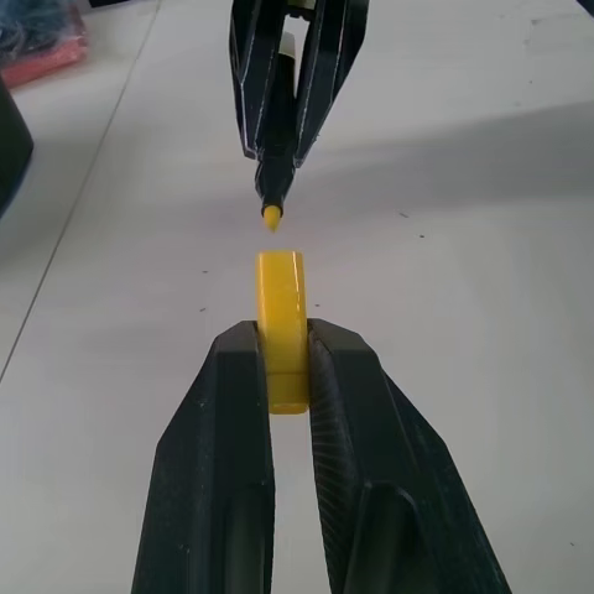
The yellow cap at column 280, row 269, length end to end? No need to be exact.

0.03 meters, roughly.

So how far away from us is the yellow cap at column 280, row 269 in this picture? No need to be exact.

0.10 meters from the camera.

